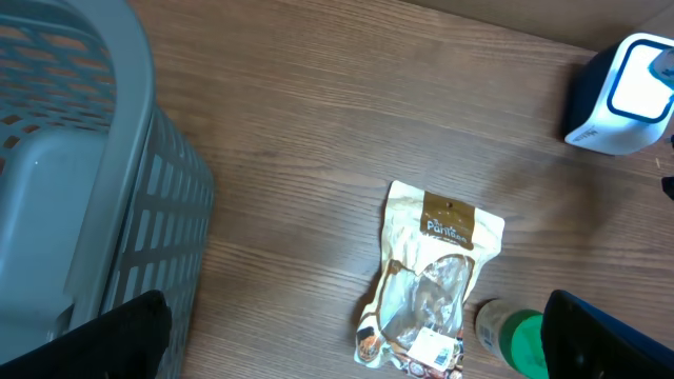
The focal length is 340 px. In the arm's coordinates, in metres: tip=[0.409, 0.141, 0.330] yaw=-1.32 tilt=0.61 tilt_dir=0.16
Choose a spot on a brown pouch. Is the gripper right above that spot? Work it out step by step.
Brown pouch: pixel (440, 235)
Spot straight below the gripper: (321, 257)
Gap right in the image ≈ 0.142 m
Gap up in the image ≈ 0.028 m
Image right, in the arm's axes = (cos(yaw), sin(yaw)) = (cos(-1.32), sin(-1.32)) = (0.248, -0.969)
Image up, in the arm's axes = (-sin(yaw), cos(yaw)) = (0.969, 0.248)
Move = gap right · image right + gap up · image up = 0.142 · (0.248, -0.969) + 0.028 · (0.969, 0.248) = (0.062, -0.131) m
Target = tip + move = (0.409, 0.141) + (0.062, -0.131) = (0.471, 0.010) m
Distance to move = √(0.062² + (-0.131)²) = 0.145 m
Lined up (within 0.02 m)? 0.145 ≥ 0.02, so no
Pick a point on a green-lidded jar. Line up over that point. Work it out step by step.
Green-lidded jar: pixel (509, 322)
Spot straight below the gripper: (321, 257)
Gap right in the image ≈ 0.200 m
Gap up in the image ≈ -0.065 m
Image right, in the arm's axes = (cos(yaw), sin(yaw)) = (cos(-1.32), sin(-1.32)) = (0.248, -0.969)
Image up, in the arm's axes = (-sin(yaw), cos(yaw)) = (0.969, 0.248)
Move = gap right · image right + gap up · image up = 0.200 · (0.248, -0.969) + (-0.065) · (0.969, 0.248) = (-0.013, -0.210) m
Target = tip + move = (0.409, 0.141) + (-0.013, -0.210) = (0.396, -0.069) m
Distance to move = √((-0.013)² + (-0.210)²) = 0.210 m
Lined up before the move (within 0.02 m)? 0.210 ≥ 0.02, so no
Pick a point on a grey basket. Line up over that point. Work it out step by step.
Grey basket: pixel (106, 178)
Spot straight below the gripper: (321, 257)
Gap right in the image ≈ -0.101 m
Gap up in the image ≈ 0.046 m
Image right, in the arm's axes = (cos(yaw), sin(yaw)) = (cos(-1.32), sin(-1.32)) = (0.248, -0.969)
Image up, in the arm's axes = (-sin(yaw), cos(yaw)) = (0.969, 0.248)
Move = gap right · image right + gap up · image up = -0.101 · (0.248, -0.969) + 0.046 · (0.969, 0.248) = (0.020, 0.109) m
Target = tip + move = (0.409, 0.141) + (0.020, 0.109) = (0.429, 0.250) m
Distance to move = √(0.020² + 0.109²) = 0.111 m
Lined up before the move (within 0.02 m)? 0.111 ≥ 0.02, so no
